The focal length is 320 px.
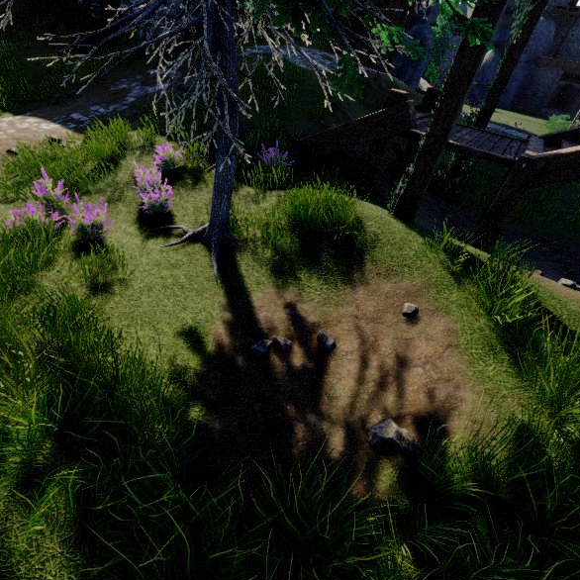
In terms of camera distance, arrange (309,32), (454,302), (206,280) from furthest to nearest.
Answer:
(309,32)
(206,280)
(454,302)

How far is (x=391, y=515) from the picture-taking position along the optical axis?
7.95ft

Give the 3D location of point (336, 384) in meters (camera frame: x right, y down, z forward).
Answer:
(0.50, 1.04, 3.53)

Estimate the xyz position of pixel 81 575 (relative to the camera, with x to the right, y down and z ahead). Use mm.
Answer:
(-1255, 1717, 1923)

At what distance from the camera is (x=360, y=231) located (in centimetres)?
514

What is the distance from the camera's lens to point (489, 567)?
211 cm

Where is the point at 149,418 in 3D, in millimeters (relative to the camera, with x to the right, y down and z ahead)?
(-1222, 1115, 2763)

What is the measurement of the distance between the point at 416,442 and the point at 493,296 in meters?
2.29

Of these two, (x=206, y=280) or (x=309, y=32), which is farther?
(x=309, y=32)

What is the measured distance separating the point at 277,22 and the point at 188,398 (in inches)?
122

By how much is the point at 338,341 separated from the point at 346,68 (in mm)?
2912

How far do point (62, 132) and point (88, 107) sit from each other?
185cm

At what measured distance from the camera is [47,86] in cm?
1144

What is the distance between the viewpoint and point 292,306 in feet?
14.5

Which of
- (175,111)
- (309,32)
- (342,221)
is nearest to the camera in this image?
(342,221)

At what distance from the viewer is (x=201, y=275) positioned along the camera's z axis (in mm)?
4678

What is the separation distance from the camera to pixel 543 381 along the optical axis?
3015mm

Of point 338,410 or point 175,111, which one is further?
point 175,111

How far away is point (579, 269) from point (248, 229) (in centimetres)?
830

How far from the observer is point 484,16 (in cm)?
413

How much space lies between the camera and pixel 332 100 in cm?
1071

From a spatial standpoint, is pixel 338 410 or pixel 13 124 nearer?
pixel 338 410

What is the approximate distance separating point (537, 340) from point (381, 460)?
212 cm
